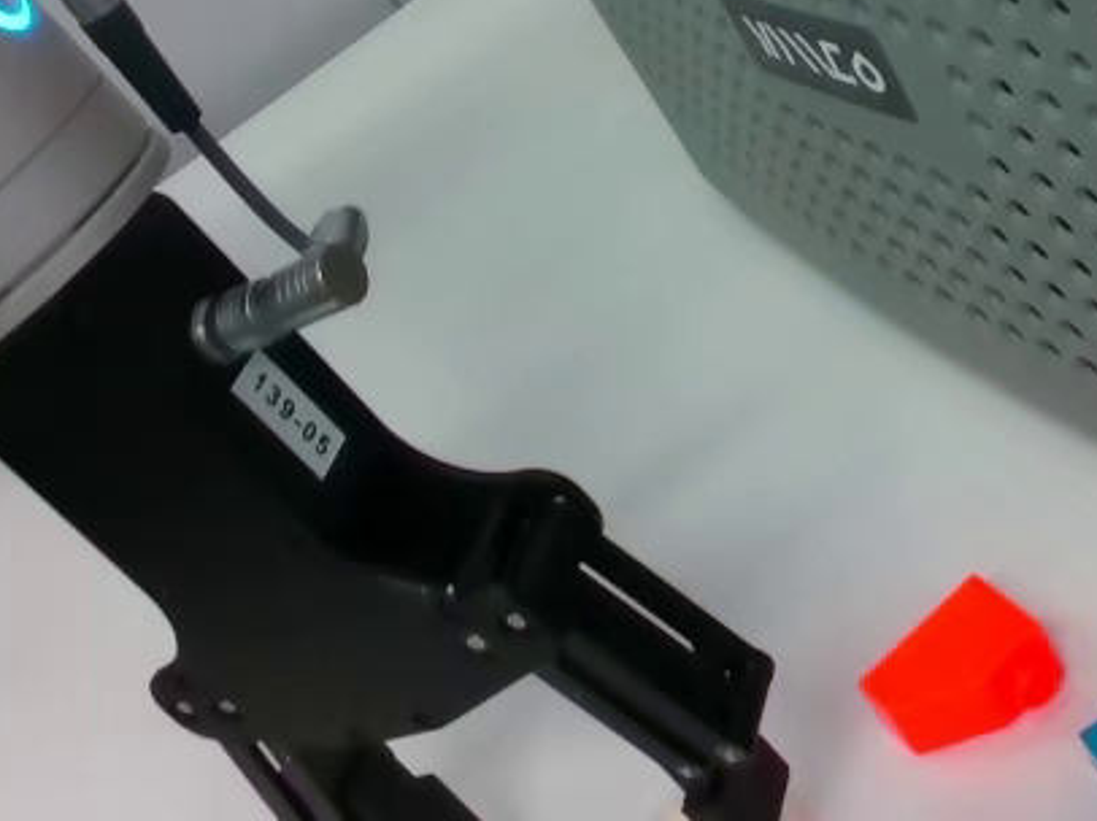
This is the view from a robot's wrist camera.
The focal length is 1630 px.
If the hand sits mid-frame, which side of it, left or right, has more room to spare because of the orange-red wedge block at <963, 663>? left
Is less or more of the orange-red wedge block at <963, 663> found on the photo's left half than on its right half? less
